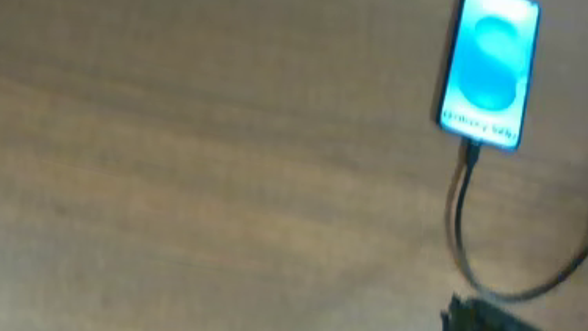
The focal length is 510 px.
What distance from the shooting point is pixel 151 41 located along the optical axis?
446 millimetres

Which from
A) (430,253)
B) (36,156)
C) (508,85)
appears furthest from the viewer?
(508,85)

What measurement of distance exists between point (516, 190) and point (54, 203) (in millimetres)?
402

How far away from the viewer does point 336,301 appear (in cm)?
42.8

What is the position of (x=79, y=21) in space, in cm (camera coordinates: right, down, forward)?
(-19.5, -13.1, 43.5)

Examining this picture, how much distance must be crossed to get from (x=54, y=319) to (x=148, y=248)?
8.9cm

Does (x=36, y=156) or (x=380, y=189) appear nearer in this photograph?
(x=36, y=156)

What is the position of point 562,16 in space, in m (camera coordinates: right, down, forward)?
(0.267, -0.151, 0.546)

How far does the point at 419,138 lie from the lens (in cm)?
47.9

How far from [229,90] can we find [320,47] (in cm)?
9.7

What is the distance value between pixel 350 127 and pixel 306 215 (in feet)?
0.296

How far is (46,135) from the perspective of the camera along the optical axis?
40.5 centimetres

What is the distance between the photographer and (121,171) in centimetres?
41.2

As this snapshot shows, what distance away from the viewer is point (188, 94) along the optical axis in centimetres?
44.2

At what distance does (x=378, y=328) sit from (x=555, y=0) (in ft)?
1.238

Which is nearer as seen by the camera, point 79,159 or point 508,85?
point 79,159

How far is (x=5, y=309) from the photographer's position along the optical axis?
1.209ft

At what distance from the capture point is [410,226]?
457 mm

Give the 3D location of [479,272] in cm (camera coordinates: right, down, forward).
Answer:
(15.4, 8.9, 46.1)

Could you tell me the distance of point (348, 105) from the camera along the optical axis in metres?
0.472

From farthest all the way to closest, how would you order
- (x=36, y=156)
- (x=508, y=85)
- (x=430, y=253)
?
(x=508, y=85)
(x=430, y=253)
(x=36, y=156)

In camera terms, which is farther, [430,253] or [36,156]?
[430,253]

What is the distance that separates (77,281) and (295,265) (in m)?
0.175
